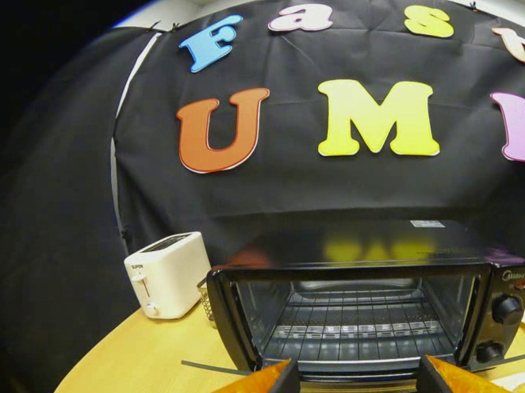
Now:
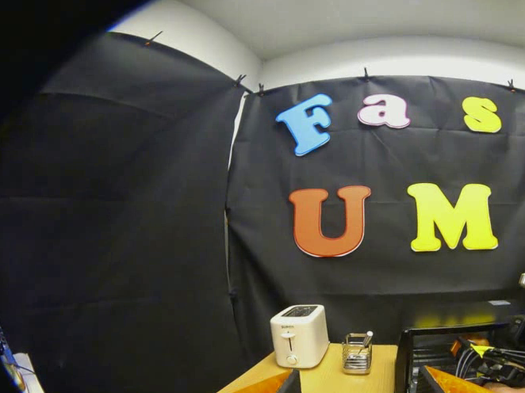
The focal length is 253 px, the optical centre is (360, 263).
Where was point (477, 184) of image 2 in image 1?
[414, 82]
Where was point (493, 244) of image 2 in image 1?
[433, 150]
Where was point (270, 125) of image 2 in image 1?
[172, 52]
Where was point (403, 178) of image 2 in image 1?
[314, 77]
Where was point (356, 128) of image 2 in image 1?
[264, 36]
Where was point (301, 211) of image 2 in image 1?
[188, 126]
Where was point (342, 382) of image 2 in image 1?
[205, 338]
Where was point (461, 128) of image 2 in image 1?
[399, 30]
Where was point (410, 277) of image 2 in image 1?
[319, 190]
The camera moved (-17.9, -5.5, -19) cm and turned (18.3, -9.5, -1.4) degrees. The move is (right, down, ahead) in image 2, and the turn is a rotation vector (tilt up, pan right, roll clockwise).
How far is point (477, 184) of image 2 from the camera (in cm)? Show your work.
Same point in image 1: (414, 82)
Lens distortion: too large to triangulate
Depth by eye ≈ 85.2 cm
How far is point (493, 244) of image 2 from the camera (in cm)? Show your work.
Same point in image 1: (433, 150)
Lens distortion: too large to triangulate
Depth by eye ≈ 83.6 cm
